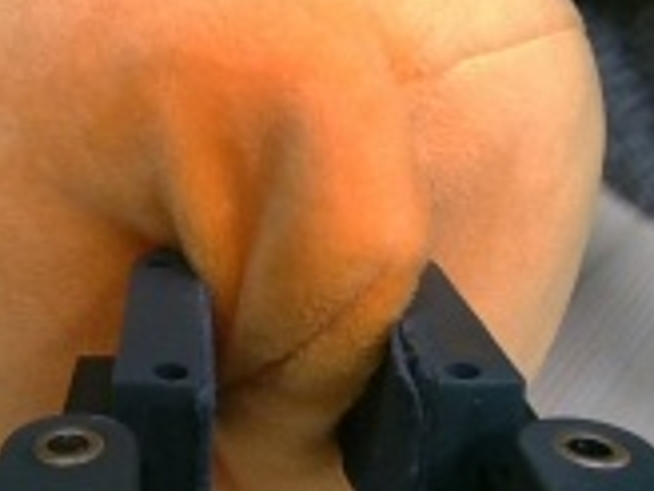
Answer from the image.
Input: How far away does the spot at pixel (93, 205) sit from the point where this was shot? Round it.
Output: about 9 cm
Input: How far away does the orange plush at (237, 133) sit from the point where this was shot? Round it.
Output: about 9 cm
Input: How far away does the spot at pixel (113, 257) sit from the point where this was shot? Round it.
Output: about 10 cm
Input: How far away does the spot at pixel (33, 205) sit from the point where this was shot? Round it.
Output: about 9 cm
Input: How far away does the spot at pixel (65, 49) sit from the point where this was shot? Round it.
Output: about 9 cm
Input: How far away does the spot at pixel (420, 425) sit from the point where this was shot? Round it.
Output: about 8 cm
